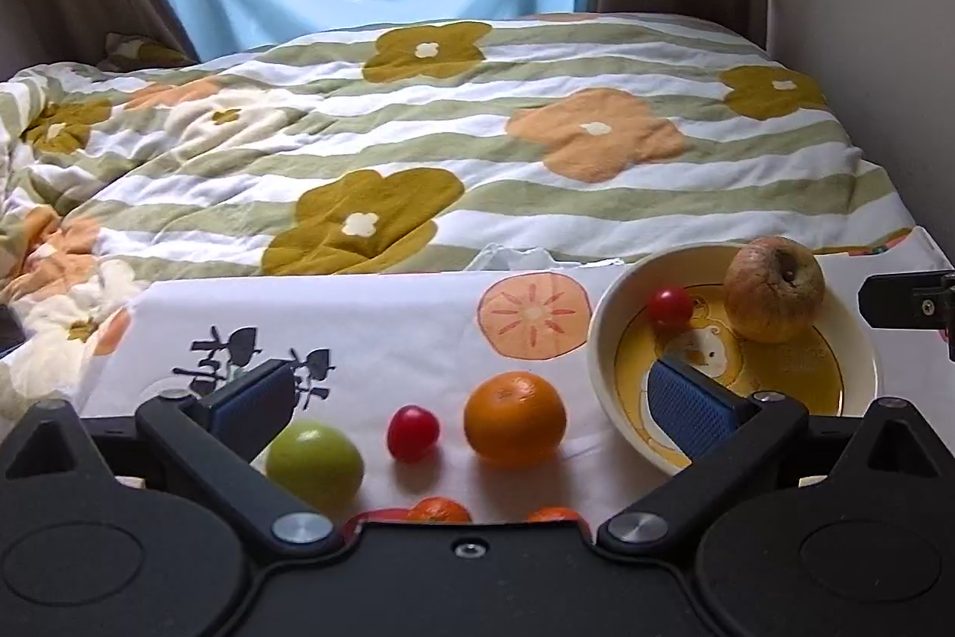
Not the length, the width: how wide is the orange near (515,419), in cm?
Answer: Approximately 5.8 centimetres
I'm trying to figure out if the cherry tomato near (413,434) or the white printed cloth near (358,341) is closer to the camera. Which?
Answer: The cherry tomato
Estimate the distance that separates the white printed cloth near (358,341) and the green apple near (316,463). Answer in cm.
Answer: Approximately 12.7 centimetres
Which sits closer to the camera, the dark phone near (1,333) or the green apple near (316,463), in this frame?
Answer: The green apple
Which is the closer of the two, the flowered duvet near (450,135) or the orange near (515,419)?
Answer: The orange
